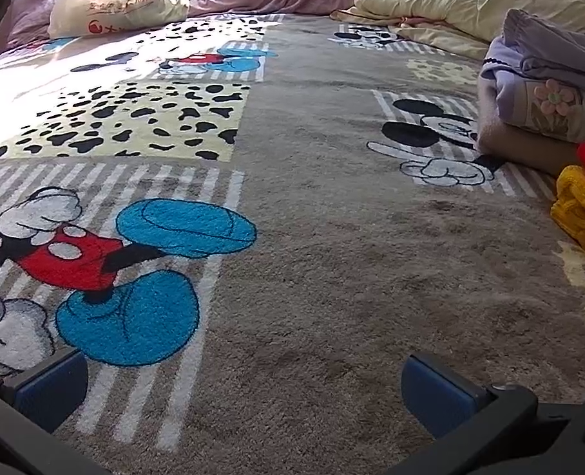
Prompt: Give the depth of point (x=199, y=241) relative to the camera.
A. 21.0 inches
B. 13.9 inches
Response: B

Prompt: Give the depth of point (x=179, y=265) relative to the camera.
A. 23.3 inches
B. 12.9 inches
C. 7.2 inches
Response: B

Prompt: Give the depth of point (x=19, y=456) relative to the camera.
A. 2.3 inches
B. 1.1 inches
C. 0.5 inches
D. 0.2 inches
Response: A

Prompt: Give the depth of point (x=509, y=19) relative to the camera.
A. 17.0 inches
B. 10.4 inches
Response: A

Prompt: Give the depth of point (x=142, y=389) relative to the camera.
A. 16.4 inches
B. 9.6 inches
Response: B

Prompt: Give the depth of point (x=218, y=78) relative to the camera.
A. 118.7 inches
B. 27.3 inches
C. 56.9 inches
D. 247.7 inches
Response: B

